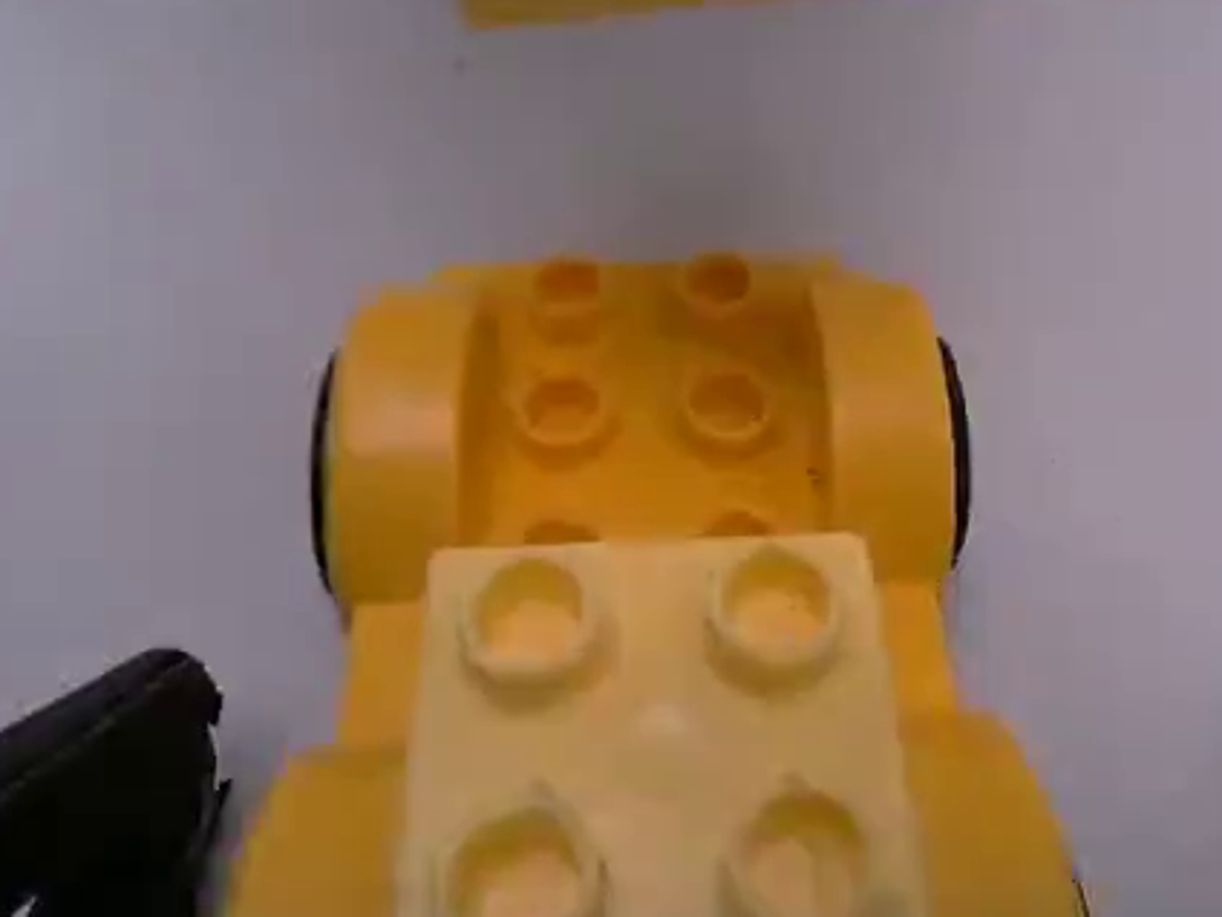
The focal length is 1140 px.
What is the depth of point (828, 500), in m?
0.102
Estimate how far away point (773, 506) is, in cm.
10.6
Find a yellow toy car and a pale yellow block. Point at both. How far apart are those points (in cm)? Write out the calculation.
Yellow toy car: at (644, 506), depth ≈ 10.6 cm
Pale yellow block: at (655, 756), depth ≈ 7.3 cm
Gap across the image ≈ 1.1 cm
Depth gap = 10.6 - 7.3 = 3.3 cm
Distance = sqrt(gap across the image^2 + depth gap^2) = sqrt(1.1^2 + 3.3^2) = 3.5 cm
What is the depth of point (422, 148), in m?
0.172
